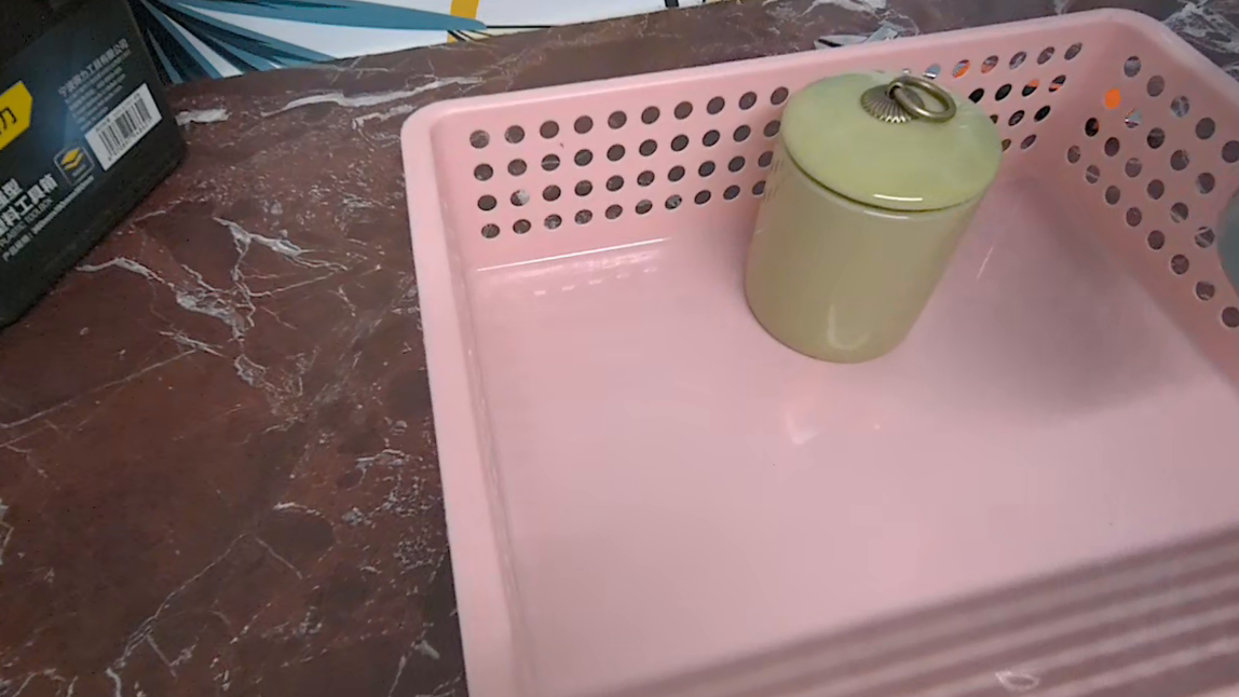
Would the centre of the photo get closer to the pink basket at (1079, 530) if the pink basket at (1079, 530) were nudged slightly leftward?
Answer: yes
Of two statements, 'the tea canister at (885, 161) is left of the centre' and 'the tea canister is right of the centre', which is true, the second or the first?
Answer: the second
